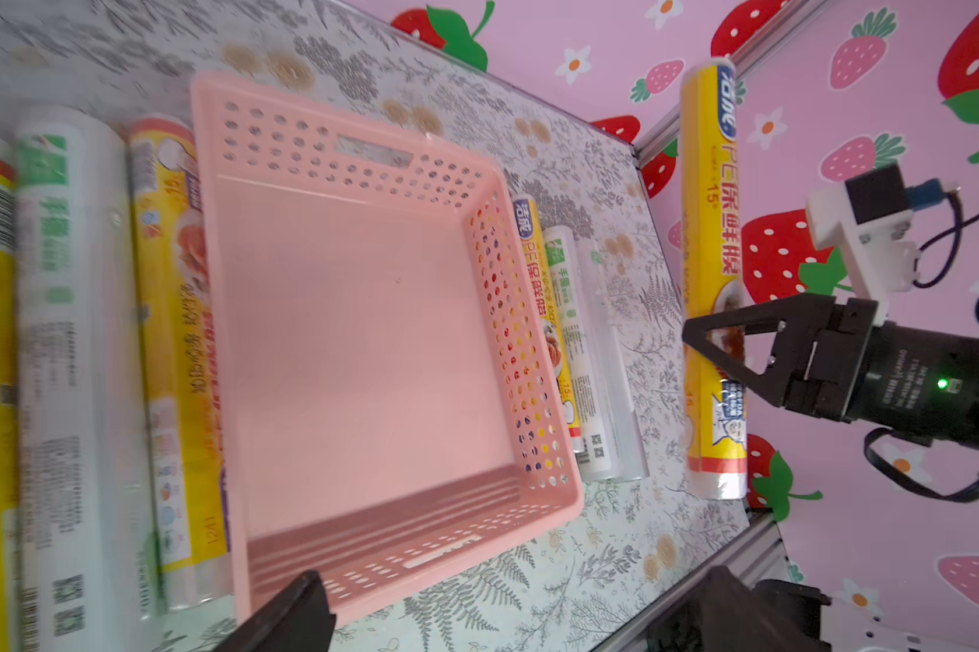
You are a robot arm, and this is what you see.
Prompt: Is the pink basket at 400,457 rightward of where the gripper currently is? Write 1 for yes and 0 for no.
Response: 0

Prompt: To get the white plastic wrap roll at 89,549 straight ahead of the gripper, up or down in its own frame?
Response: down

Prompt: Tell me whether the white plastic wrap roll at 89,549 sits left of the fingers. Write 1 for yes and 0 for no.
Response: 1

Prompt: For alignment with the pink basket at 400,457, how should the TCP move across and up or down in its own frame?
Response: left 4.2 inches; down 5.5 inches

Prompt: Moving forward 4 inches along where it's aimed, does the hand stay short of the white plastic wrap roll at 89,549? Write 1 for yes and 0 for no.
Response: 0

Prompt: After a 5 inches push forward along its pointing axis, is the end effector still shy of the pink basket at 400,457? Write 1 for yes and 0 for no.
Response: 1

